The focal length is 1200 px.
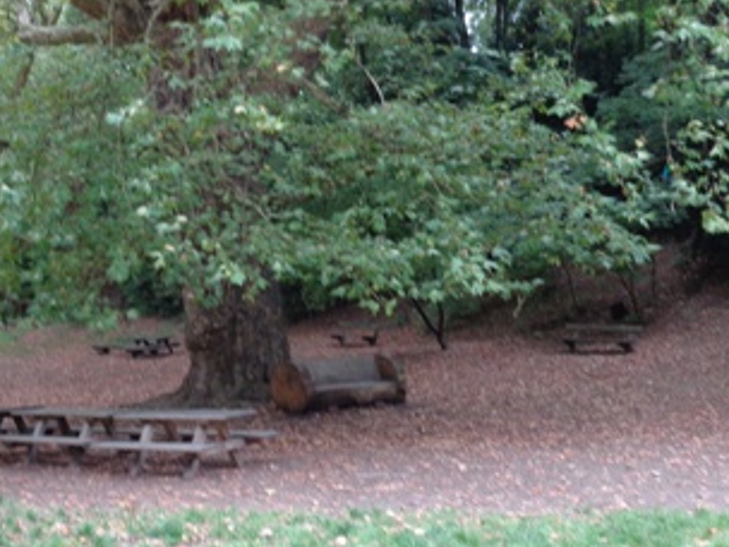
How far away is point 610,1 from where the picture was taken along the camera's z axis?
11.6m

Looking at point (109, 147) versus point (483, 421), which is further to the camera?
point (483, 421)

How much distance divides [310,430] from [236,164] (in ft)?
11.4

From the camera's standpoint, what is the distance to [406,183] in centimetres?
1232

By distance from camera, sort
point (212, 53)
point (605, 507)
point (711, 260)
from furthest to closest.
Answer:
point (711, 260) → point (212, 53) → point (605, 507)

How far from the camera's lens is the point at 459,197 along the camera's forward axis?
39.9ft

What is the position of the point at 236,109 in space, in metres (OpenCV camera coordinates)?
(-0.88, -1.13, 8.20)

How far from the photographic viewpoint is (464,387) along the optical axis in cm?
1698

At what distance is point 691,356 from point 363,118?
357 inches

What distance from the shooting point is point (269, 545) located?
23.7ft

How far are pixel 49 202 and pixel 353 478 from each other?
3391mm

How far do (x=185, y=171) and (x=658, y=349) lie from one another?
466 inches

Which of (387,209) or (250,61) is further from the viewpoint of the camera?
(387,209)

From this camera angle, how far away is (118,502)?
900 centimetres

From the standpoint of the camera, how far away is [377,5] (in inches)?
563

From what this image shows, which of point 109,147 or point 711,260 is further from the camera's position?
point 711,260

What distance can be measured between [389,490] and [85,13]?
5.64 m

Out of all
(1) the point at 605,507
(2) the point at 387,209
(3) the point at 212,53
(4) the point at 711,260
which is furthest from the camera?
(4) the point at 711,260

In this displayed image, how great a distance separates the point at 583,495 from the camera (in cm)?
912

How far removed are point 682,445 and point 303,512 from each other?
4591 millimetres

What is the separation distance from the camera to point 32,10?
40.4 feet

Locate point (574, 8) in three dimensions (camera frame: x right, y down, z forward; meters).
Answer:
(2.20, -2.80, 12.90)

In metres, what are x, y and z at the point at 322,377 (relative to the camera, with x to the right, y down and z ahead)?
(-0.50, 1.22, 14.09)
